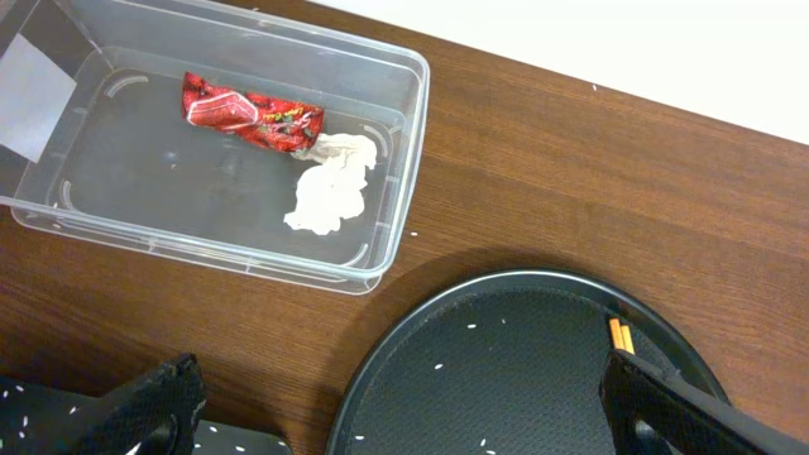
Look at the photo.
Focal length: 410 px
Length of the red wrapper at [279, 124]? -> 133 millimetres.
